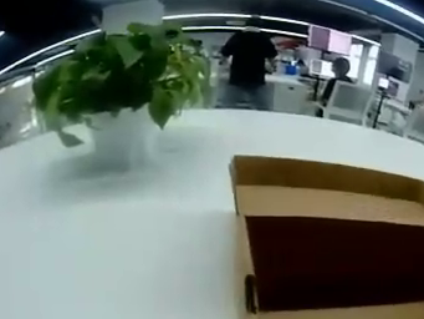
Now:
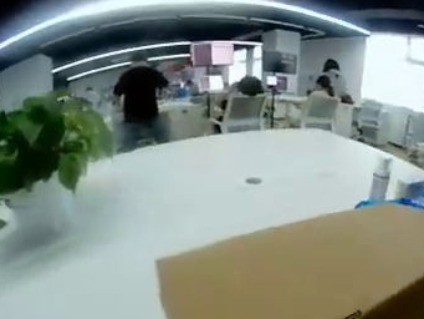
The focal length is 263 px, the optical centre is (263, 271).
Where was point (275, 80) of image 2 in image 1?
[387, 83]
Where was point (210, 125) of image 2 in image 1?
[314, 108]
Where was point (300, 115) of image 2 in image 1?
[404, 125]
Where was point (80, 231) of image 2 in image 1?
[156, 169]
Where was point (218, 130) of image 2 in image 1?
[320, 114]
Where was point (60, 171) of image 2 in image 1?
[152, 104]
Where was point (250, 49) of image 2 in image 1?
[367, 46]
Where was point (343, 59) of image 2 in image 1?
out of view
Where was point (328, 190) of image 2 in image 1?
out of view
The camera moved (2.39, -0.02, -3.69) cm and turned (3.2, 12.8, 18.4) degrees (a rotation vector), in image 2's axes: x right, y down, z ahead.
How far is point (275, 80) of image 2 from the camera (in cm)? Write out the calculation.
In image 1: (387, 83)
Lens distortion: too large to triangulate
Depth ≈ 310.2 cm
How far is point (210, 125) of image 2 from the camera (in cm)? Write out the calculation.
In image 1: (314, 108)
Lens distortion: too large to triangulate
Depth ≈ 256.2 cm
